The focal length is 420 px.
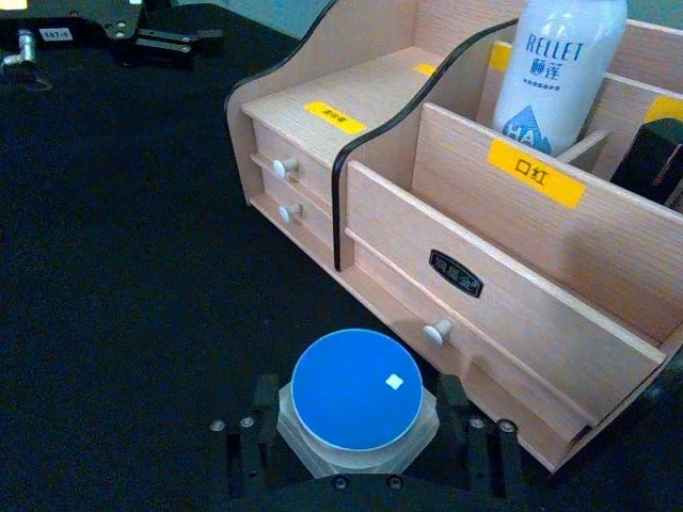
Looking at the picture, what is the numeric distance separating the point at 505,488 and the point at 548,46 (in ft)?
0.580

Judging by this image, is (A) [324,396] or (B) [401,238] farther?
(B) [401,238]

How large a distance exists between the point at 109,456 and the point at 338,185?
0.181 meters

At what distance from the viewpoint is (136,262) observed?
0.983ft

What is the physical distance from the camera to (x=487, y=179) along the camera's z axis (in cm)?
22.6

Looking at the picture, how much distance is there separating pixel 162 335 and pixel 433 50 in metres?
0.303

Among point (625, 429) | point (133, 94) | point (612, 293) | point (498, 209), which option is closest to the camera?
point (625, 429)

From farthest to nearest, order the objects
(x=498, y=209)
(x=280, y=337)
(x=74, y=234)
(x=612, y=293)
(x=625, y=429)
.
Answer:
(x=74, y=234) > (x=280, y=337) > (x=498, y=209) > (x=612, y=293) > (x=625, y=429)

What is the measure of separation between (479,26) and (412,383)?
0.270 meters

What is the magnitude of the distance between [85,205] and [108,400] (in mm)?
188

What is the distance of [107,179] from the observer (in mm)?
370

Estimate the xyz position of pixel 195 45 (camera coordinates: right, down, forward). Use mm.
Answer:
(-102, -151, 297)

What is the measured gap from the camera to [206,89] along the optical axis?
19.69 inches

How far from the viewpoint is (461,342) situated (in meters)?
0.226

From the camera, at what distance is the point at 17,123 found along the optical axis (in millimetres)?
441

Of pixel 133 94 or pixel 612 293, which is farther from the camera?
pixel 133 94

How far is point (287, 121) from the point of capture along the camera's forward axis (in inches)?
10.63

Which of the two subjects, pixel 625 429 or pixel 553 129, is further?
pixel 553 129

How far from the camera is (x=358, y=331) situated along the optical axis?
188 mm

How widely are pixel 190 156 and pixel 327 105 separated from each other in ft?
0.567

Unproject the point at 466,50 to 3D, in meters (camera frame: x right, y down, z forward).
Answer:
(0.073, -0.118, 0.238)

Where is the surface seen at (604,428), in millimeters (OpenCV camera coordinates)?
(94, 61, 148)

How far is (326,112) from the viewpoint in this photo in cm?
27.7
